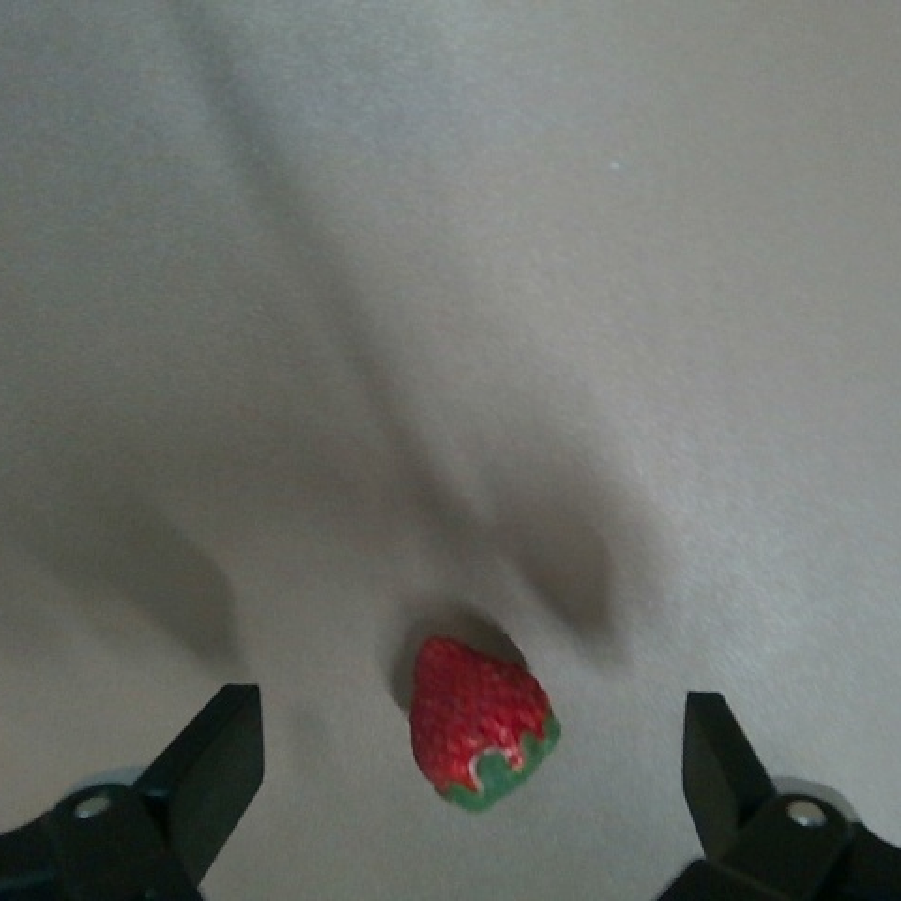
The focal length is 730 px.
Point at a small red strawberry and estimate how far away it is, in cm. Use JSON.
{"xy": [479, 725], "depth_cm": 15.3}
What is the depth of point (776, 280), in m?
0.160
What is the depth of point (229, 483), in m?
0.157
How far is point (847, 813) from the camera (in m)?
0.106
